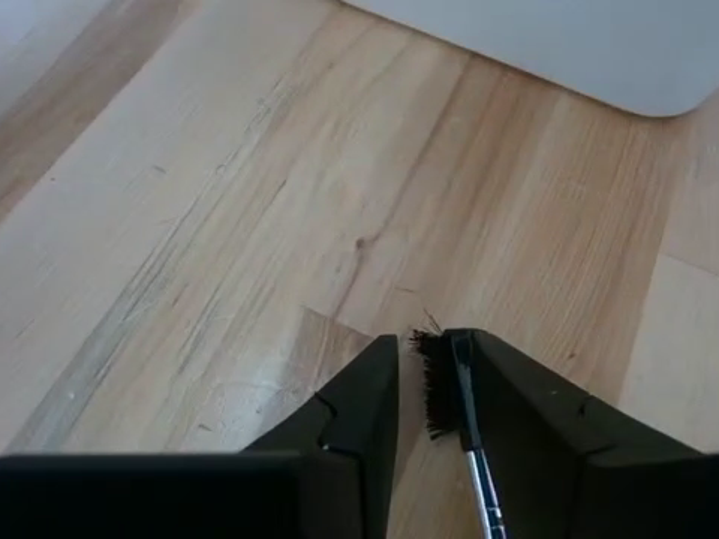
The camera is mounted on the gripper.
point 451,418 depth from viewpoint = 4.7 in
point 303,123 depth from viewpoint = 6.2 in
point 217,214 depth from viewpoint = 5.7 in
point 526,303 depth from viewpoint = 5.1 in
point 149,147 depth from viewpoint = 6.1 in
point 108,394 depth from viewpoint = 4.9 in
